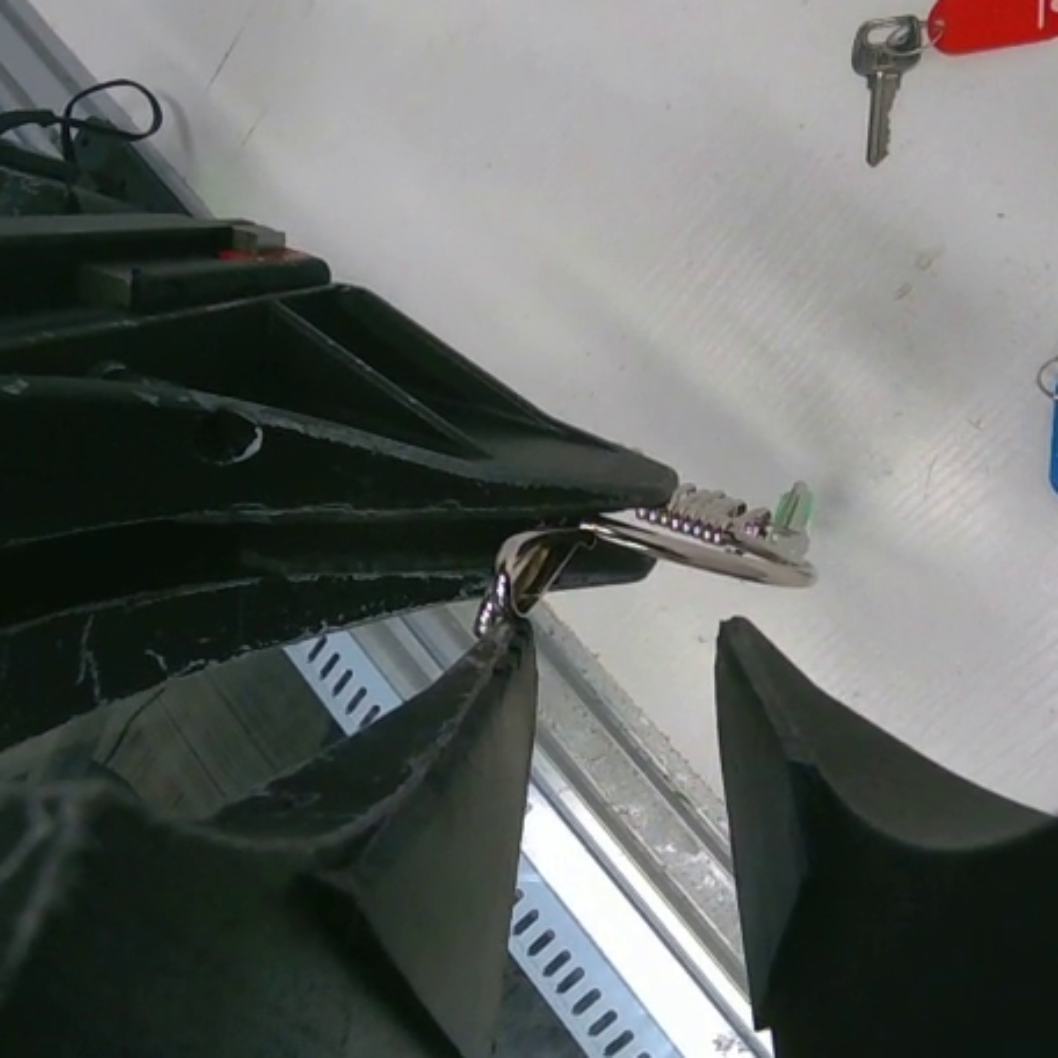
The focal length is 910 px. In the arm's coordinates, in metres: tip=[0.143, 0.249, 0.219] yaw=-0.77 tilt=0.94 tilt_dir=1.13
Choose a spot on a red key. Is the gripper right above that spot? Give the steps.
Red key: at (1031, 8)
Going straight down, the gripper lands at: (853, 568)
Offset right in the picture ≈ 0.061 m
Offset up in the picture ≈ 0.193 m
Picture right, in the arm's axes = (cos(yaw), sin(yaw)) = (cos(-0.77), sin(-0.77)) = (0.718, -0.696)
Picture up, in the arm's axes = (-sin(yaw), cos(yaw)) = (0.696, 0.718)
Move = offset right × picture right + offset up × picture up = 0.061 × (0.718, -0.696) + 0.193 × (0.696, 0.718) = (0.178, 0.096) m
Target = tip + move = (0.143, 0.249) + (0.178, 0.096) = (0.321, 0.345) m
Distance to move = √(0.178² + 0.096²) = 0.202 m
Lined up (within 0.02 m)? 0.202 ≥ 0.02, so no
